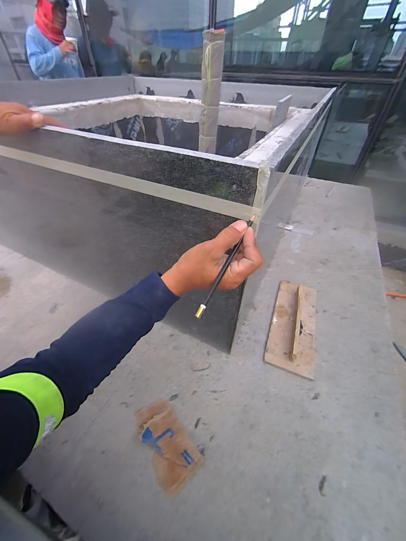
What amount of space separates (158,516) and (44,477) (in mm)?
237

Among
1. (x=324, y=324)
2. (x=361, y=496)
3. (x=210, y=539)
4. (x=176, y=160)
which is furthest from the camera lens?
(x=324, y=324)

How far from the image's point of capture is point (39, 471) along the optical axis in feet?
1.46

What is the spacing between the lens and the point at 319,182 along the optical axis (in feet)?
5.07

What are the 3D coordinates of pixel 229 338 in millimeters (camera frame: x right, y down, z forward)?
(68, 173, 570)

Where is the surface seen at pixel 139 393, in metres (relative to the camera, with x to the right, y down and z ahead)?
(-0.155, 0.300, 0.547)

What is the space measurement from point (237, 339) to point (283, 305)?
205 millimetres

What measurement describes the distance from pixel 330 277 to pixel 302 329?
1.007ft

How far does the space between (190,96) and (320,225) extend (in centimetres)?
137.4

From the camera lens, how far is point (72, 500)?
1.353ft

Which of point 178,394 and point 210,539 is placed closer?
point 210,539

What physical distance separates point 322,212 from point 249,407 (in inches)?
43.32

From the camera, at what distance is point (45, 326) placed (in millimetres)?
687

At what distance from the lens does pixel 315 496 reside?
0.43 metres

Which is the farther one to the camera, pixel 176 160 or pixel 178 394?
pixel 178 394

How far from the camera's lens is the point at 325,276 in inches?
34.21

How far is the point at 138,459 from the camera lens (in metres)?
0.46

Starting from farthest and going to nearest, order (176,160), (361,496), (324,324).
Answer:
(324,324) > (361,496) > (176,160)

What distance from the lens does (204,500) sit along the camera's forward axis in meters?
0.41

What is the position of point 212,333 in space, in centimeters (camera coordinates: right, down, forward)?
(2.5, 17.0, 60.0)

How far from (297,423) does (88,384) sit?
46.8 cm

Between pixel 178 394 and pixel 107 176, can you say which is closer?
pixel 107 176

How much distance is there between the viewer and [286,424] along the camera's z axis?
51.2cm
